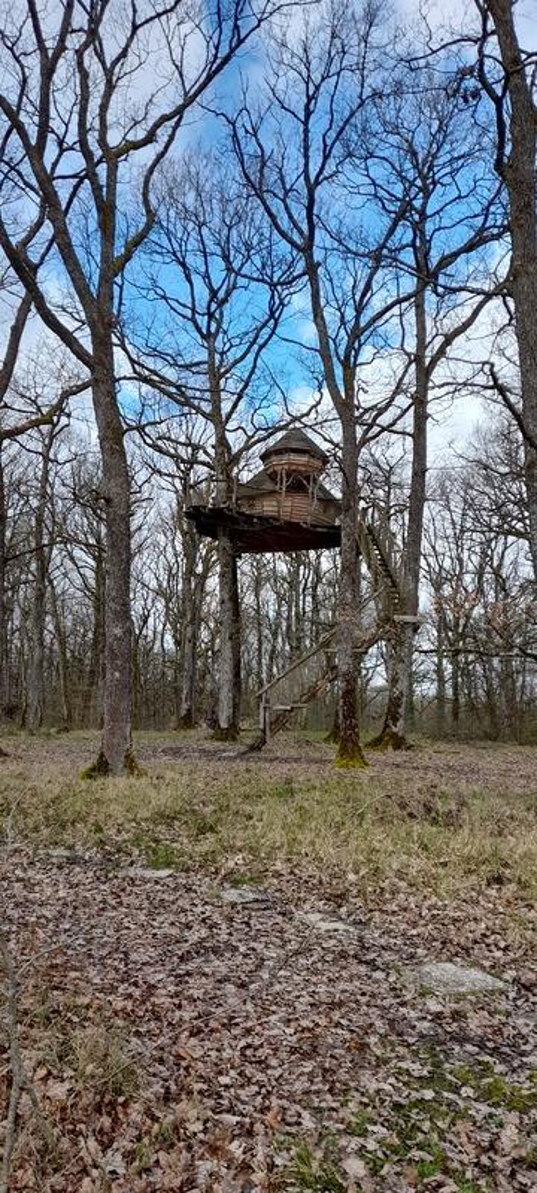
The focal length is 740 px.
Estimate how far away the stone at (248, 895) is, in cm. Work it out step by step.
Endpoints: (221, 896), (269, 896)
Real size ≈ 37.0 cm
Size in pixels = 269 - 221 = 48 px
Depth = focal length × real size / size in pixels = 740 × 37.0 / 48 = 570.4 cm
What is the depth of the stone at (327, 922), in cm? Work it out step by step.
Endpoints: (301, 915), (353, 933)
Real size ≈ 39.4 cm
Size in pixels = √((353 - 301)² + (933 - 915)²) = 55 px
Depth = focal length × real size / size in pixels = 740 × 39.4 / 55 = 530.1 cm
